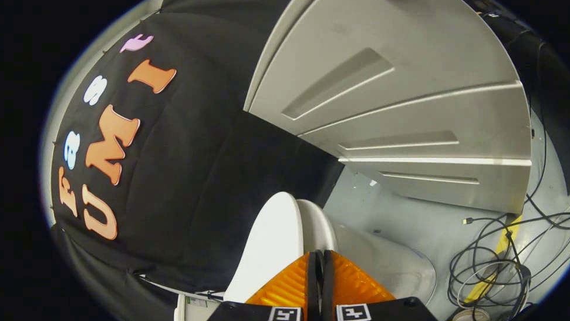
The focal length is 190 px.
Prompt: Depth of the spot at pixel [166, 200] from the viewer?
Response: approx. 92.3 centimeters

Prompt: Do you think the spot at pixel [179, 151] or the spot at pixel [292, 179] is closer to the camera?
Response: the spot at pixel [179, 151]

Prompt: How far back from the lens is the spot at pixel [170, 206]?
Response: approx. 93.7 centimeters

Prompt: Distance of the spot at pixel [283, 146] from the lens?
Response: approx. 111.4 centimeters

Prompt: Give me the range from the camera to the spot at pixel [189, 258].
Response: approx. 106.4 centimeters

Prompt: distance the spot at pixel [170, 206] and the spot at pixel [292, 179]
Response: approx. 76.6 centimeters

